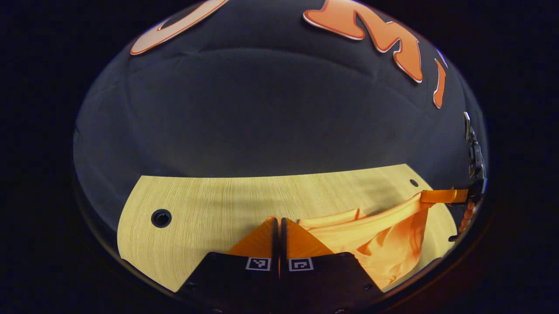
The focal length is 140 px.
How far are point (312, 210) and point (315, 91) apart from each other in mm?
267

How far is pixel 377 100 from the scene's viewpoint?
0.233 metres

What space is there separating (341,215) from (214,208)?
0.272 m

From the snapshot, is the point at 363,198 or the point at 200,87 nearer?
the point at 200,87

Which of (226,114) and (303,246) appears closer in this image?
(303,246)

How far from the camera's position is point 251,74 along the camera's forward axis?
17.9 cm

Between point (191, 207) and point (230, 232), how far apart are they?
4.25 inches

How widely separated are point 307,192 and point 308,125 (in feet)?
0.574

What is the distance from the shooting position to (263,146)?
286 millimetres

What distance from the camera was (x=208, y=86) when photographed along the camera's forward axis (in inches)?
7.00

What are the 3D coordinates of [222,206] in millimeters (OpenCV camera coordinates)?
(-119, 109, 261)

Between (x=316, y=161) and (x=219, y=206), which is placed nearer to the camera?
(x=219, y=206)

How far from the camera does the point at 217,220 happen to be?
231 millimetres

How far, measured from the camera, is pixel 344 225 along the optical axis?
0.224 metres

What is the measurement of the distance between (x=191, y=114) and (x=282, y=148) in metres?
0.201

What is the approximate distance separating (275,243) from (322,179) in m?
0.300

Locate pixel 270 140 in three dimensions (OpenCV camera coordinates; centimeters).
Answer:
(-1.8, -4.7, 27.6)

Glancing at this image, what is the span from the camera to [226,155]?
28.6cm

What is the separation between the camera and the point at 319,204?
292 mm

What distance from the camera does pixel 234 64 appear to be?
0.527 feet

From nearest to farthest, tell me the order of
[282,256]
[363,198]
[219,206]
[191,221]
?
[282,256] < [191,221] < [219,206] < [363,198]

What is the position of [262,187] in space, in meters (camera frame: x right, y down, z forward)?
(-0.040, 0.071, 0.324)

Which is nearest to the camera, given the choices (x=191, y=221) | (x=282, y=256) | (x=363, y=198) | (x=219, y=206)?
(x=282, y=256)
